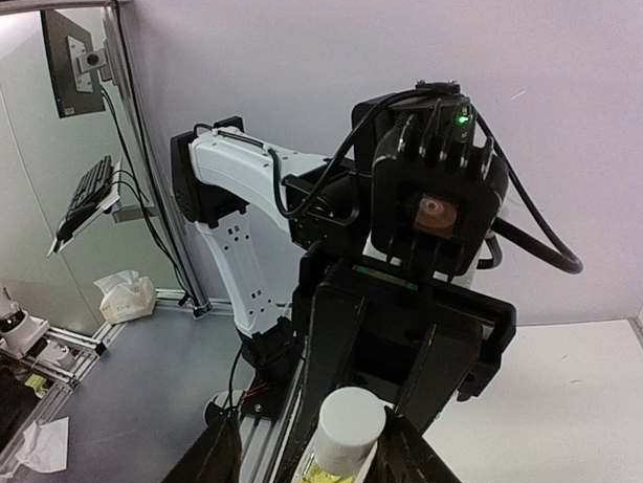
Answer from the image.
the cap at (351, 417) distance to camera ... 3.2 inches
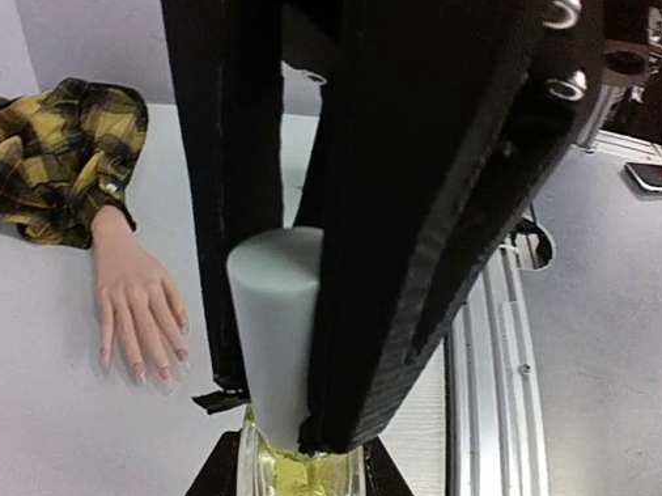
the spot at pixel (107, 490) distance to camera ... 12.5 inches
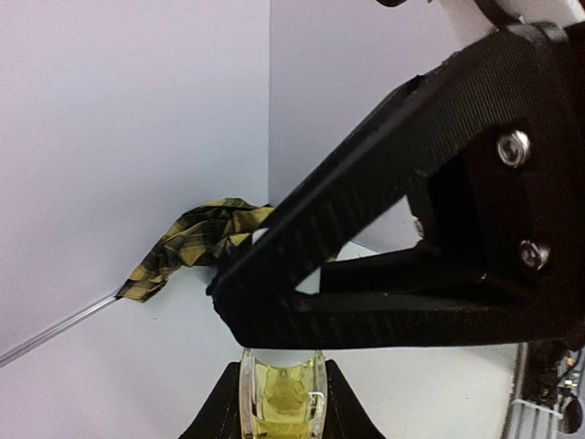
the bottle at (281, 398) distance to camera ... 2.7 inches
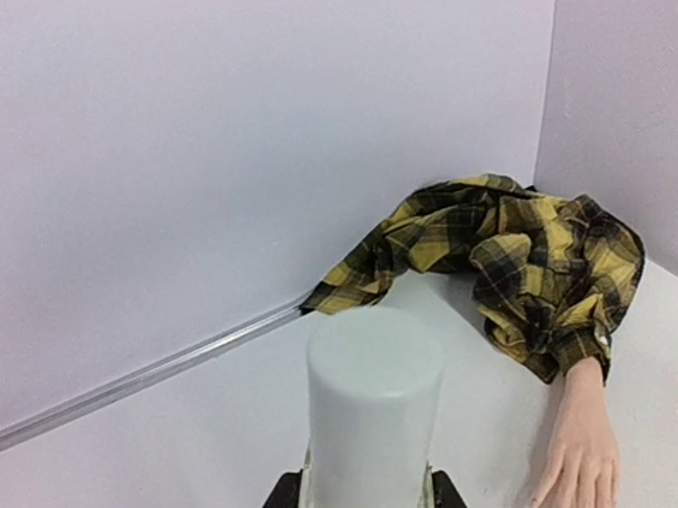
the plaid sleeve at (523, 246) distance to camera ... 22.3 inches
